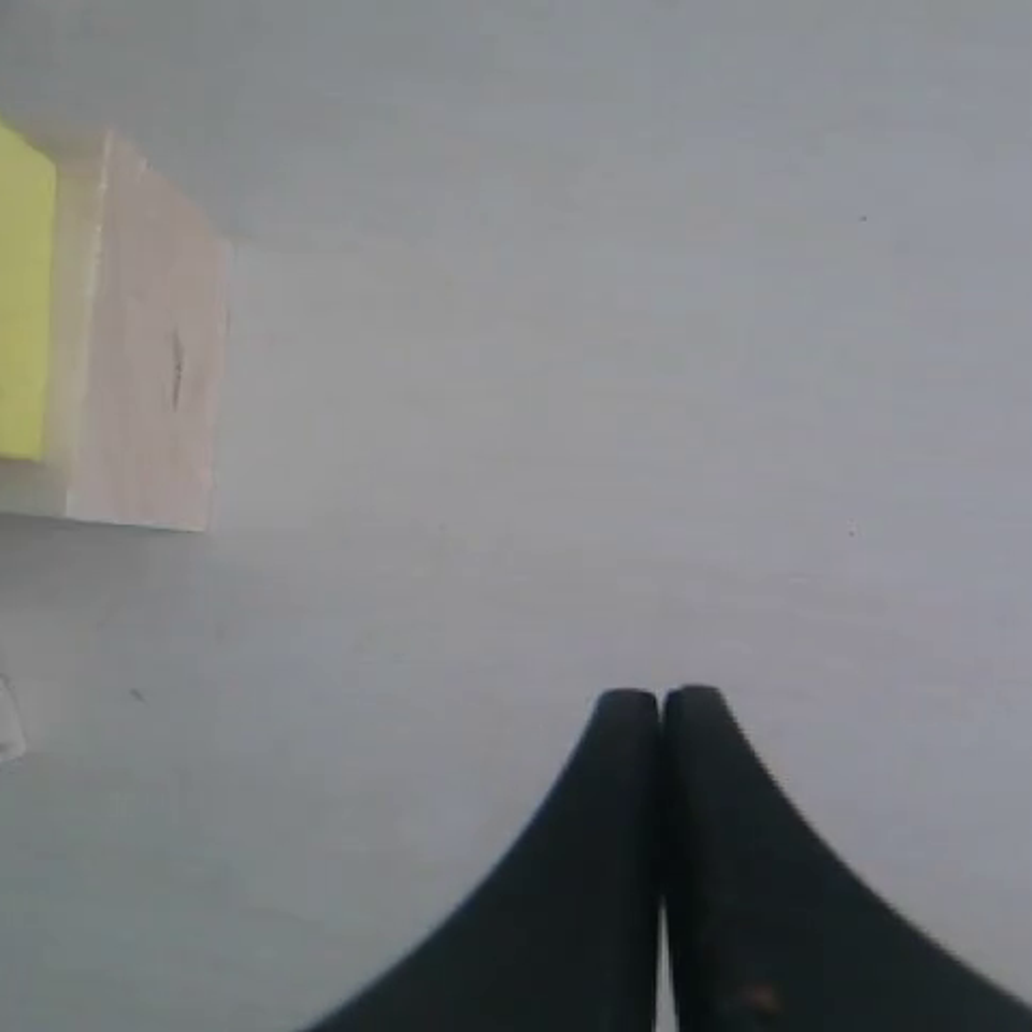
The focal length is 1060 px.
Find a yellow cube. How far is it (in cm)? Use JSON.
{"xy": [3, 282], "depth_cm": 18.9}
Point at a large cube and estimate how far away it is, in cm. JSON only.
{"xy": [147, 347], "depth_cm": 23.7}
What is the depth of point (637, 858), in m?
0.083
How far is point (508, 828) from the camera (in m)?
0.284
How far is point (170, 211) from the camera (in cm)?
24.5
